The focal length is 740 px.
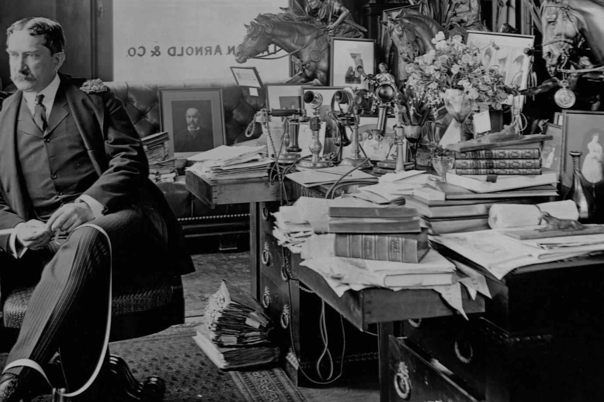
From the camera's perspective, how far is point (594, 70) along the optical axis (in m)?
4.75

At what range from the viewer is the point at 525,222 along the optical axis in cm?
201

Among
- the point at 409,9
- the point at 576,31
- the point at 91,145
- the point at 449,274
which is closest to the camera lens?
the point at 449,274

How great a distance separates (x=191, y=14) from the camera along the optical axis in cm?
679

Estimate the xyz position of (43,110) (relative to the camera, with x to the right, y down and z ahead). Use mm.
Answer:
(-948, -332, 2625)

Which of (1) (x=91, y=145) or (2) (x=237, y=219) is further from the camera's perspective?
(2) (x=237, y=219)

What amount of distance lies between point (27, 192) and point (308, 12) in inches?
109

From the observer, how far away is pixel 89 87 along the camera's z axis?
4.37m

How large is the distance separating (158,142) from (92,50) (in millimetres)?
2769

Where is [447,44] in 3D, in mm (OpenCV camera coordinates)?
(494, -537, 2569)

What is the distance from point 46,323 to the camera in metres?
2.22

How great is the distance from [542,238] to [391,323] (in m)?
0.57

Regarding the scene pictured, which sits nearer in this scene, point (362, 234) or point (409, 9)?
point (362, 234)

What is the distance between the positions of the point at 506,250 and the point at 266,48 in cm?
332

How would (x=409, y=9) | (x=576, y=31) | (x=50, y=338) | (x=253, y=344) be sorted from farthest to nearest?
(x=409, y=9), (x=576, y=31), (x=253, y=344), (x=50, y=338)

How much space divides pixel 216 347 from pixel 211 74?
4.12 m

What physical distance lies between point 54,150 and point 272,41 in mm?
2385

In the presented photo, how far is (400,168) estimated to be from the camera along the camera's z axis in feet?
8.94

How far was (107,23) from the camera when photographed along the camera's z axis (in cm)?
651

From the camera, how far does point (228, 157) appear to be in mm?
3070

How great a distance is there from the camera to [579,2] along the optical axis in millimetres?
4627

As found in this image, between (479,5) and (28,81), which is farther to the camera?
(479,5)

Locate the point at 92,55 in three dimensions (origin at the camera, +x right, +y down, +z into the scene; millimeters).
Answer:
(-1869, -1299, 6410)
